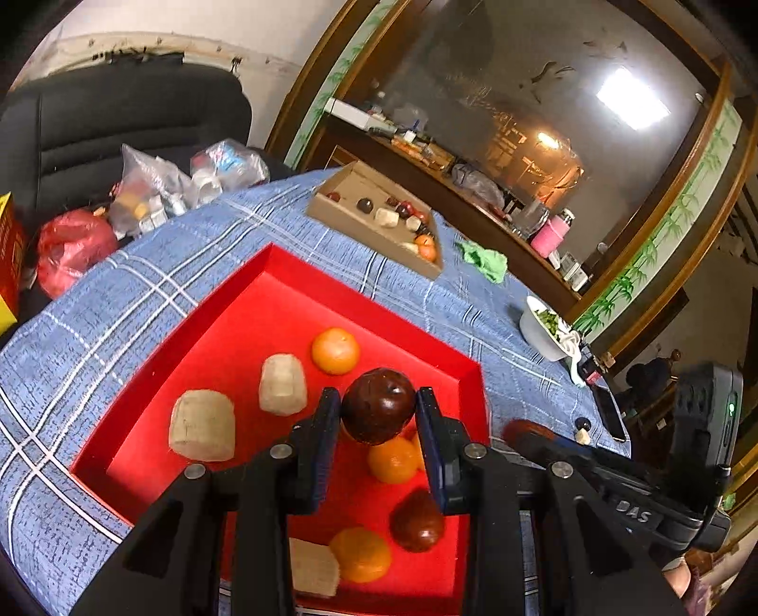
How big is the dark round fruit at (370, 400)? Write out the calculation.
Real size ≈ 2.7 cm
Endpoints: (350, 384), (404, 427)
Apparent size = sqrt((404 - 350)^2 + (427 - 384)^2) = 69 px
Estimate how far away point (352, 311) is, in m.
0.265
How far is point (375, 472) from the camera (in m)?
0.166
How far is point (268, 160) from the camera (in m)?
0.976
